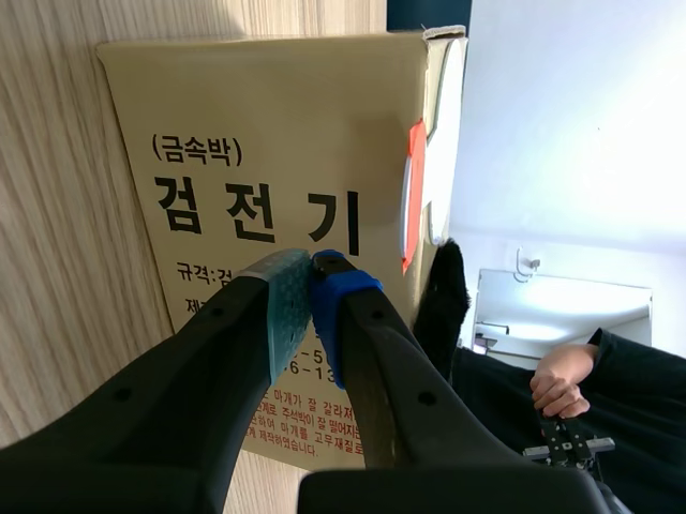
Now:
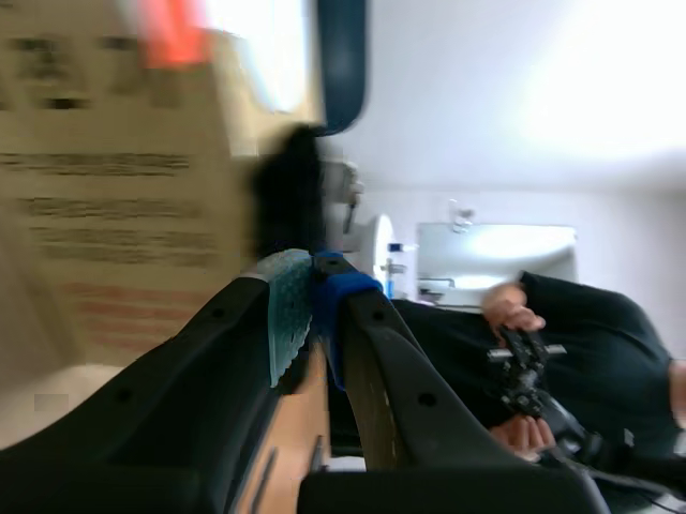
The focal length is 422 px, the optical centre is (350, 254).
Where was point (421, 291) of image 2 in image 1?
[476, 336]
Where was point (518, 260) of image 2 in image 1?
[584, 316]
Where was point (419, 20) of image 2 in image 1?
[505, 73]
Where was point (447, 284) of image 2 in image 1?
[503, 331]
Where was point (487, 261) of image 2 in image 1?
[550, 314]
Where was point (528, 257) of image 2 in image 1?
[597, 315]
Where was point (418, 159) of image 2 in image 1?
[487, 204]
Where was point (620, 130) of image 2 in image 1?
out of view
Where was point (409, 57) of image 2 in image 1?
[491, 106]
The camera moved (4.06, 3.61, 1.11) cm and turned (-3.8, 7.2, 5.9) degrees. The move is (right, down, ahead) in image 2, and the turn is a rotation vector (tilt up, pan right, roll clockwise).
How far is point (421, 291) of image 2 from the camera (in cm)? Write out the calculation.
In image 1: (476, 336)
Lens distortion: small
With the camera's turn undone = (476, 336) rotated by (3.8, -7.2, -5.9) degrees = (425, 295)
Parallax in x = 425 - 421 = 4 px, too small to triangulate
Estimated depth ≈ 302.5 cm
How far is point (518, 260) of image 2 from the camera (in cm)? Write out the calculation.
In image 1: (584, 316)
Lens distortion: small
With the camera's turn undone = (584, 316) rotated by (3.8, -7.2, -5.9) degrees = (521, 265)
Parallax in y = 265 - 260 = 5 px, too small to triangulate
Estimated depth ≈ 273.5 cm
